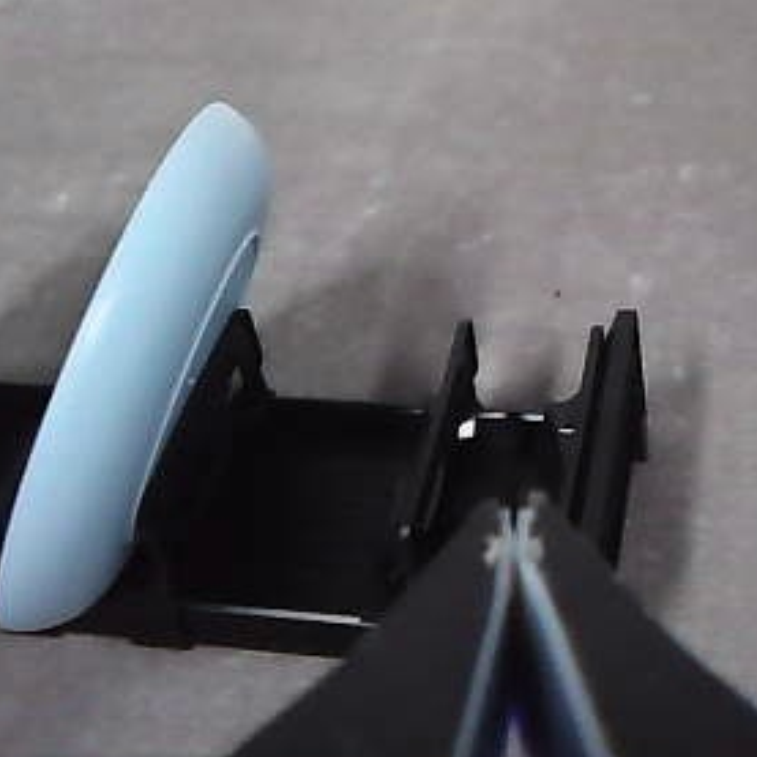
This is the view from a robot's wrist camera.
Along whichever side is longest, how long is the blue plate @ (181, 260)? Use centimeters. 18.3 centimeters
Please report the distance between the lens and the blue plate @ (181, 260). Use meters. 0.370 meters
